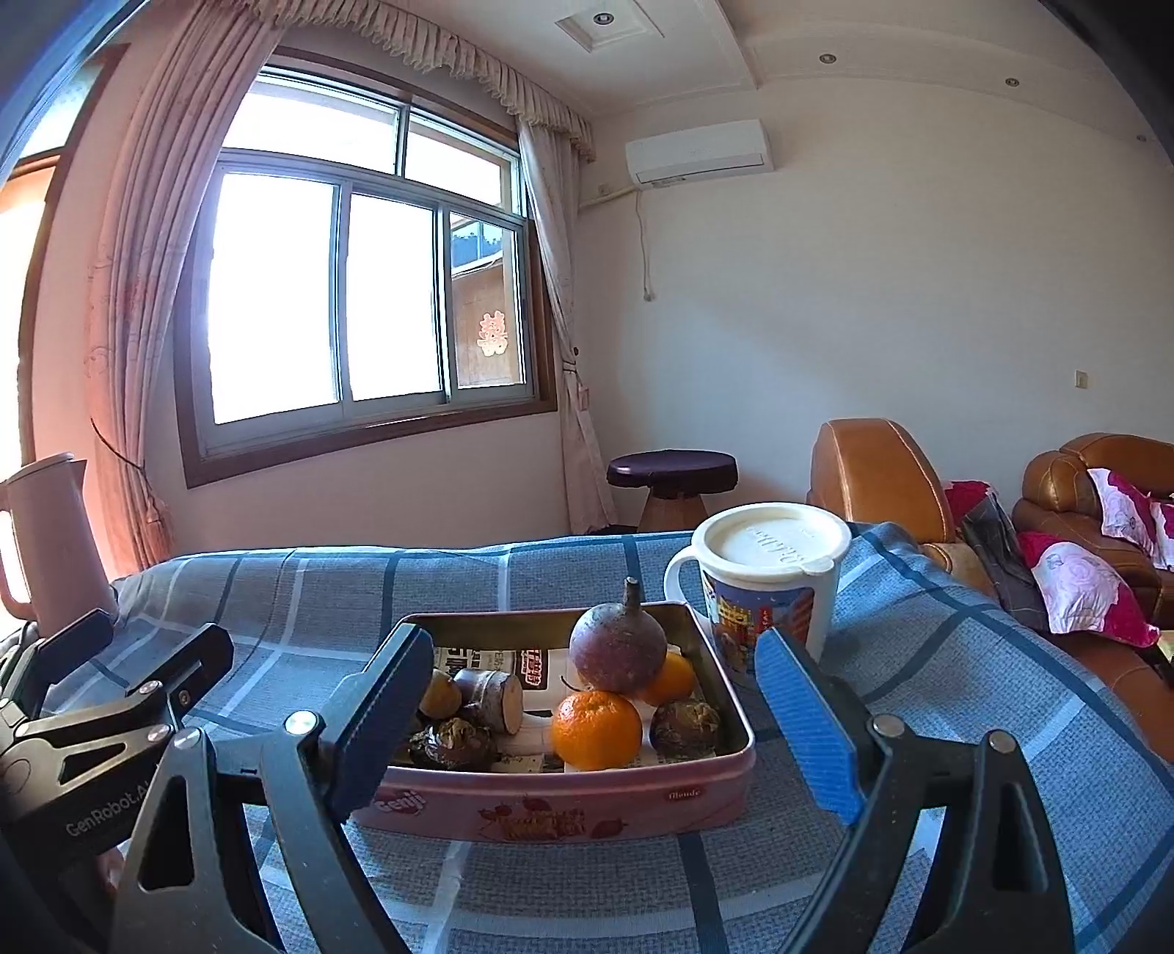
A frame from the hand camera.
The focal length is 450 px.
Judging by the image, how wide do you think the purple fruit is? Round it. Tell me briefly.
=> Just about 5 centimetres.
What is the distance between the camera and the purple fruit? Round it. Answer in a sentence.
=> I'd say 22 centimetres.
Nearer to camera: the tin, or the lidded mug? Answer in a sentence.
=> It looks like the tin is nearer.
